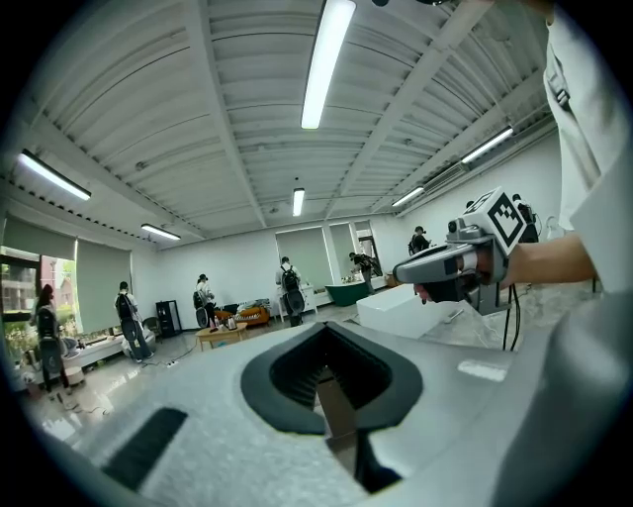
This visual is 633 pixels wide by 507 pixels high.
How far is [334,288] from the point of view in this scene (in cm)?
414.0

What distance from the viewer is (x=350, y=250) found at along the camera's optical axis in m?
5.26

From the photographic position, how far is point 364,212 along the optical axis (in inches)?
205.65

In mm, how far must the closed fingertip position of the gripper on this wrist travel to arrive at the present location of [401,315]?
1982

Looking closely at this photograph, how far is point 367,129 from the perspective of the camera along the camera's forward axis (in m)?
1.74

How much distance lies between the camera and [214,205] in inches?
108.35

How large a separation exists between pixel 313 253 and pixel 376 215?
9.613 ft

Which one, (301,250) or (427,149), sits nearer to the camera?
(427,149)

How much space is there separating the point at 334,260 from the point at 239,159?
4016 millimetres

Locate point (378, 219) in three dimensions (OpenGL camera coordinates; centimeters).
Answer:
(228.1, 129.9, -554.4)

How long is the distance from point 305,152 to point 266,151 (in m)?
0.58

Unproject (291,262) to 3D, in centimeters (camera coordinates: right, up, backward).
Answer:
(-91.5, -33.2, -471.2)

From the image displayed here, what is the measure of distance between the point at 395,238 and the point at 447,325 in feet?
14.45

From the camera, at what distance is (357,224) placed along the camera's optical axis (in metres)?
5.48

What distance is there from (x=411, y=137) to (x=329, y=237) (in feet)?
12.20

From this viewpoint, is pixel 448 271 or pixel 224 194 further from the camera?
pixel 224 194

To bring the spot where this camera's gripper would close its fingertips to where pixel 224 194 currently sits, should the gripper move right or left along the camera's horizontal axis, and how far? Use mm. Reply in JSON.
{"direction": "left", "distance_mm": 1875}

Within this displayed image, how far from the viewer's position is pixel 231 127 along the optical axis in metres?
1.27

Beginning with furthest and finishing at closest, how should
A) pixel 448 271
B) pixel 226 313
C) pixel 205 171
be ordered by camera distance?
pixel 226 313, pixel 205 171, pixel 448 271

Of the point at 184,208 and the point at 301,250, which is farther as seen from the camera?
the point at 301,250

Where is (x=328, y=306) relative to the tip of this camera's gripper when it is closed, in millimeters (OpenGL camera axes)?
(274, -1644, -4423)

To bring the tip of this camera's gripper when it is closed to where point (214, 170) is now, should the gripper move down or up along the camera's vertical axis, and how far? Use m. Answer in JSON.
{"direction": "up", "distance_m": 1.306}

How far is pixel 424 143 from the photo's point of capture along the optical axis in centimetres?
203.4

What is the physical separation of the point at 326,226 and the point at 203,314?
14.719ft

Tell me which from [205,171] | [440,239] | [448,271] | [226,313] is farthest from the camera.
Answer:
[440,239]

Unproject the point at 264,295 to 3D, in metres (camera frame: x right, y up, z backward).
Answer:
(-1.691, -1.319, -4.320)

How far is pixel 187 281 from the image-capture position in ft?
12.19
